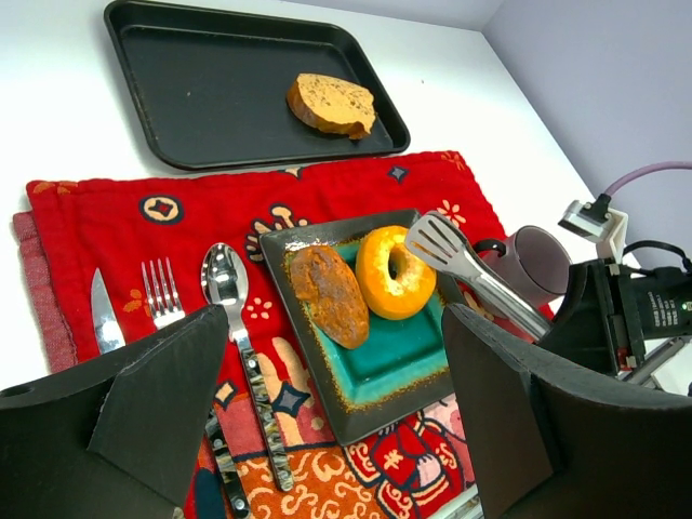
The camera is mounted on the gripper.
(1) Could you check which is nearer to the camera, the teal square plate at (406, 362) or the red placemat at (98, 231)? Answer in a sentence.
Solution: Measured from the camera, the closer of the teal square plate at (406, 362) and the red placemat at (98, 231) is the red placemat.
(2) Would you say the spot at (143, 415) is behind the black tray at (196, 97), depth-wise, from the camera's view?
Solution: no
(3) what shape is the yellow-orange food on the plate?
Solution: a ring, like a bagel or donut
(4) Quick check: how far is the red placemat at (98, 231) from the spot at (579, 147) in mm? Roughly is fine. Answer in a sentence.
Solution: As the crow flies, the red placemat at (98, 231) to the spot at (579, 147) is 813 millimeters.
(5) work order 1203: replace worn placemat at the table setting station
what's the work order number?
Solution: 1203
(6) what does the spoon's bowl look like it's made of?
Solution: it looks like shiny metal.
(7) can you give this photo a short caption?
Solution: robot gripper over a table setting
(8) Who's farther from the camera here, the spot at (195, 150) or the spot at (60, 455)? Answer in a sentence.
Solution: Of the spot at (195, 150) and the spot at (60, 455), the one with the larger depth is the spot at (195, 150).
